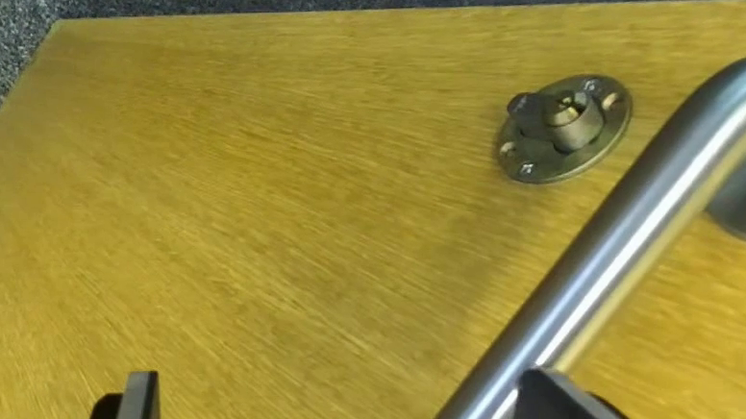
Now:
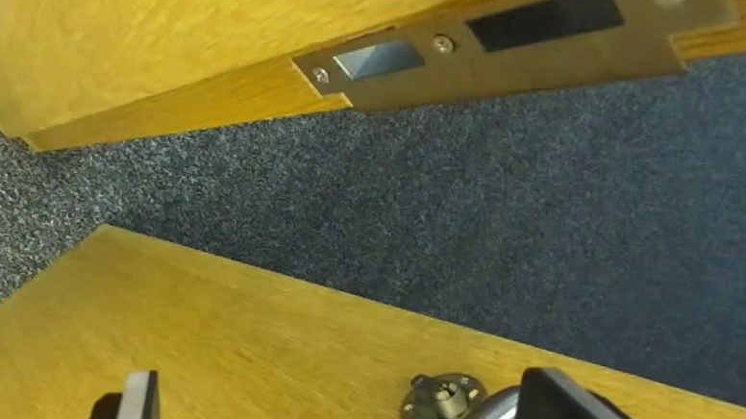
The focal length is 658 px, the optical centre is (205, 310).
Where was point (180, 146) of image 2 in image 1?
out of view
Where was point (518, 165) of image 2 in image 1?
out of view
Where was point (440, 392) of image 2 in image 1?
[561, 112]
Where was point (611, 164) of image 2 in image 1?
out of view
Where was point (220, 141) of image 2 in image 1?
out of view
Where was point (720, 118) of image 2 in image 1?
out of view
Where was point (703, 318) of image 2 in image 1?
out of view
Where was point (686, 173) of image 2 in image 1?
out of view
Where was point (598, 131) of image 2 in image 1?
out of view
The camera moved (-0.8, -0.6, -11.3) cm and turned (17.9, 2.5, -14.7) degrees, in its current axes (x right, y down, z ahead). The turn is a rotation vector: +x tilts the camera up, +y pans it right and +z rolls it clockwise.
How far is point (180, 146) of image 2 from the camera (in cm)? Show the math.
Same point in image 1: out of view, so can't triangulate
Depth ≈ 124.4 cm
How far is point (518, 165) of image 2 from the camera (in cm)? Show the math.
Same point in image 1: out of view, so can't triangulate
Depth ≈ 158.8 cm
